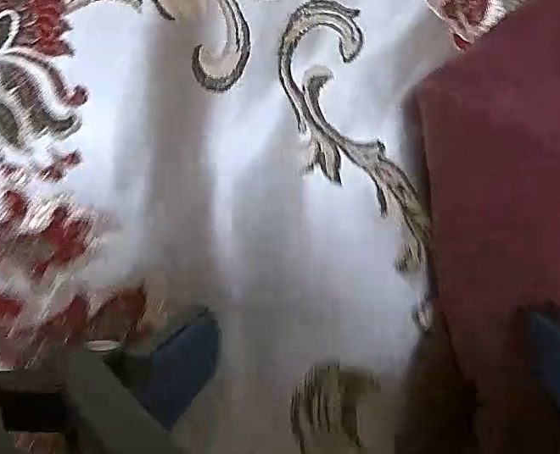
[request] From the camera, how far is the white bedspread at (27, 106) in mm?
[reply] 169 millimeters.
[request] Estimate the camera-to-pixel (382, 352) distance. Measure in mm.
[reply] 172 millimeters.
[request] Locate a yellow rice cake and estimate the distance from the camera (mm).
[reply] I can't find the yellow rice cake in this picture.
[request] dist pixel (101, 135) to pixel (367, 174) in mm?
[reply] 84 millimeters.
